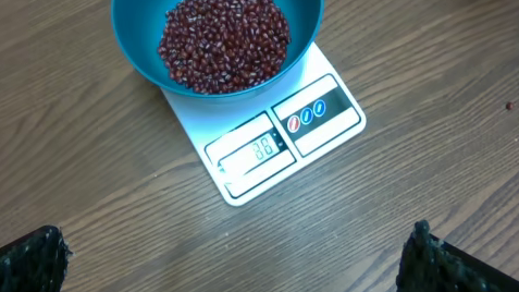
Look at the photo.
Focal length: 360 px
**Tell me the sideways offset of the white scale seen at (262, 135) relative to the end effector. (in centimetres)**
2.3 cm right.

**How much more must the gripper move forward for its fingers to be level with the white scale seen at (262, 135)? (in centimetres)**
Around 21.8 cm.

